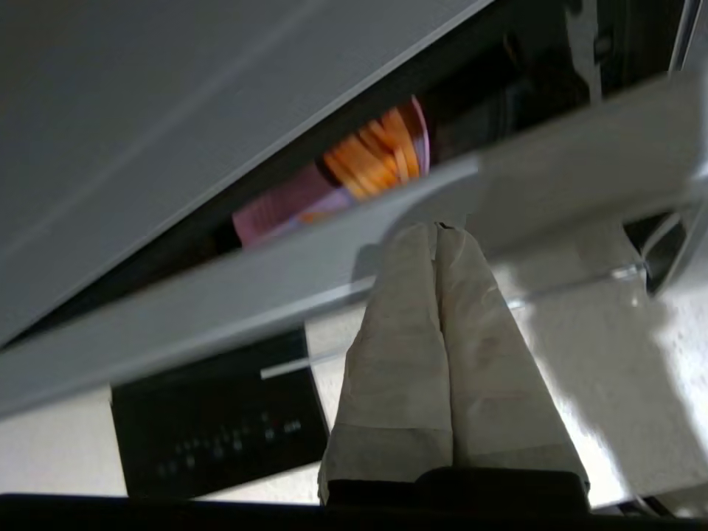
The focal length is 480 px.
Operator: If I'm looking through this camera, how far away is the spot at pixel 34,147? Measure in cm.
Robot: I'd estimate 26.5 cm.
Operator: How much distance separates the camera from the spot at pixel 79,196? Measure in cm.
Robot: It's roughly 23.9 cm from the lens.
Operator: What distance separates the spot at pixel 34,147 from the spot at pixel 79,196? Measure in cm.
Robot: About 5.5 cm.
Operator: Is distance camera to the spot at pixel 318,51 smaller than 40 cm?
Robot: yes
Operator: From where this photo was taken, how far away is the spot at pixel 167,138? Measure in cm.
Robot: I'd say 21.5 cm.
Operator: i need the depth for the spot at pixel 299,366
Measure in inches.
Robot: 19.5 in or so.
